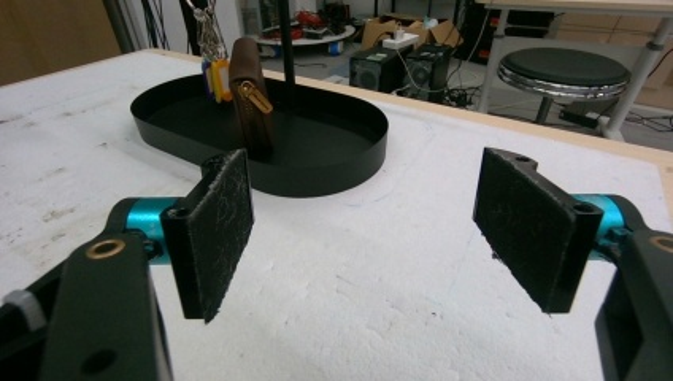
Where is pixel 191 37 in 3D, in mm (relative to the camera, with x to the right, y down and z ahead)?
(-571, -601, 1351)

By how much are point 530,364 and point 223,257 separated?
16.7cm

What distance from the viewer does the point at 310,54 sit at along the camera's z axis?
292.5 cm

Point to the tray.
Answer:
(349, 151)

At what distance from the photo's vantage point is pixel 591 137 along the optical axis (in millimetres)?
367

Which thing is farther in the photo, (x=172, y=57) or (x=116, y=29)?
(x=116, y=29)

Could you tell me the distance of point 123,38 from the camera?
1.759 meters

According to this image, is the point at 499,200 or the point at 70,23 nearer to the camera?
the point at 499,200

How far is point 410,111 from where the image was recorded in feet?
1.355

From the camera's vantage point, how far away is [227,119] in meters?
0.405

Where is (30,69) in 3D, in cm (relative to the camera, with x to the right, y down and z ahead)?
(-133.9, -53.0, 150.4)

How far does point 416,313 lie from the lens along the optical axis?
0.195 m

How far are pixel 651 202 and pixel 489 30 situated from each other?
2.517 metres

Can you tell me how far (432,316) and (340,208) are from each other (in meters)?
0.109

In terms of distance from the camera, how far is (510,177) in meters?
0.092

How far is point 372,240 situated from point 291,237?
5.7cm

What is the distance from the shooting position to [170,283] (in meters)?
0.215

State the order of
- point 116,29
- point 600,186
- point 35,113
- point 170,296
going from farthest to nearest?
point 116,29 → point 35,113 → point 600,186 → point 170,296
